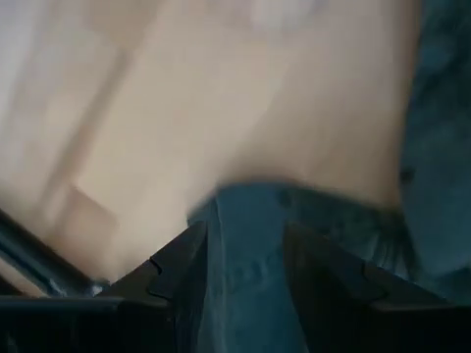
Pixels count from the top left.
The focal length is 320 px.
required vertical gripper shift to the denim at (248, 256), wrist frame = 6 cm down
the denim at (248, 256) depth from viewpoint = 20 cm
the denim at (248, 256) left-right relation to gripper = Right
